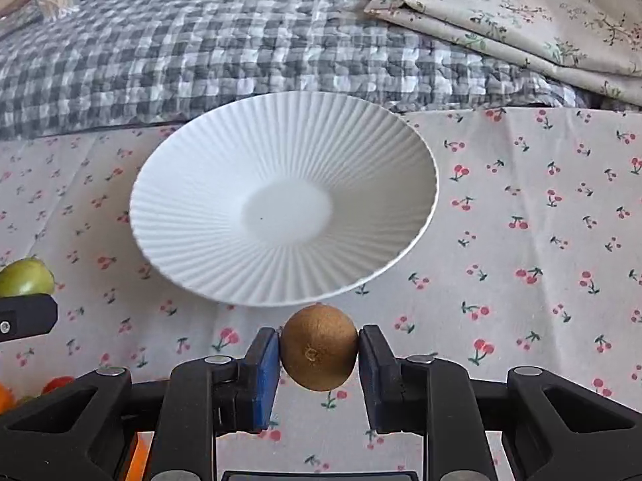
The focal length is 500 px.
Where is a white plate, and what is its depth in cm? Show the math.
Location: (278, 199)
Endpoints: (130, 218), (437, 179)
Size in the image = sqrt((437 - 130)**2 + (218 - 179)**2) = 309 px
True size ~ 21.3 cm
Distance from the camera = focal length * true size / size in the image = 500 * 21.3 / 309 = 34.5 cm
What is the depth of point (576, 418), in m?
0.074
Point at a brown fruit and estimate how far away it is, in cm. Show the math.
Location: (319, 340)
Endpoints: (305, 387), (331, 307)
Size in the image = sqrt((331 - 305)**2 + (387 - 307)**2) = 84 px
True size ~ 2.4 cm
Distance from the camera = focal length * true size / size in the image = 500 * 2.4 / 84 = 14.3 cm
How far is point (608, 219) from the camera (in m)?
0.328
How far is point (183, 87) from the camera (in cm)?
47.1
